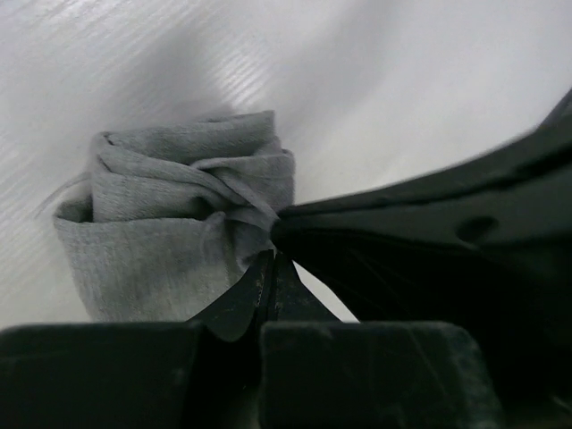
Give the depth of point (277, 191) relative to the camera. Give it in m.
0.150 meters or so.
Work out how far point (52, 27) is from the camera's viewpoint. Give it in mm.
Approximately 113 millimeters.
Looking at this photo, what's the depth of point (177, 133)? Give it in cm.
Around 13.7 centimeters.
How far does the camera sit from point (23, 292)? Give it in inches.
Maybe 5.3 inches.
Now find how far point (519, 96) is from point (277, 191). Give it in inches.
That's roughly 11.2 inches.
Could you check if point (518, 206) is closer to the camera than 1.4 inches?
nope
